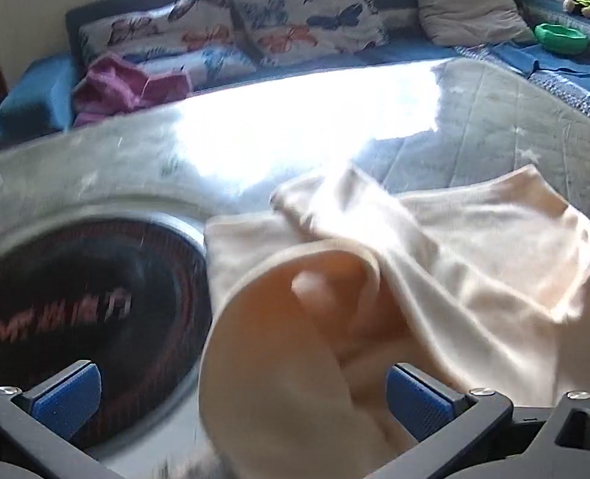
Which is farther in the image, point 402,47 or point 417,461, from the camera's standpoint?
point 402,47

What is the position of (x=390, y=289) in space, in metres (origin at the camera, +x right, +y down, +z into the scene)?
(0.045, 0.023, 0.207)

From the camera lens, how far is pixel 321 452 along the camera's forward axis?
0.163 meters

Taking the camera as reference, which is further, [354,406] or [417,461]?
[354,406]

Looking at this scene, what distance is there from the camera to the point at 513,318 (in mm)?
221

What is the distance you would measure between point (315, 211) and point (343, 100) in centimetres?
24.3

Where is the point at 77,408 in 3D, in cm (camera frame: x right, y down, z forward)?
(-5.9, 4.7, 10.6)

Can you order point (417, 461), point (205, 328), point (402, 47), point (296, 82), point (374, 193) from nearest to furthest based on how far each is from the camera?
point (417, 461) → point (205, 328) → point (374, 193) → point (296, 82) → point (402, 47)

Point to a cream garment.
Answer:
(421,266)

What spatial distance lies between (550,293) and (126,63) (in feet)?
4.959

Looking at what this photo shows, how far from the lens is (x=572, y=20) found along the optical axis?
66.81 inches

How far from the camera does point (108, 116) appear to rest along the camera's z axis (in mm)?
1269

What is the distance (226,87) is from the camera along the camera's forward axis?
59.29 inches

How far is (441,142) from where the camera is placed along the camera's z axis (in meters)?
0.418

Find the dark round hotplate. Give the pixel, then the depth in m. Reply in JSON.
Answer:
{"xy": [75, 309], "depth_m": 0.281}

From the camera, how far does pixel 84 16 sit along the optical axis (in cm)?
153.2

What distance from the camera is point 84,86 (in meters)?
1.354

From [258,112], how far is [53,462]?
47.1 centimetres

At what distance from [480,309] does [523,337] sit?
0.098 ft
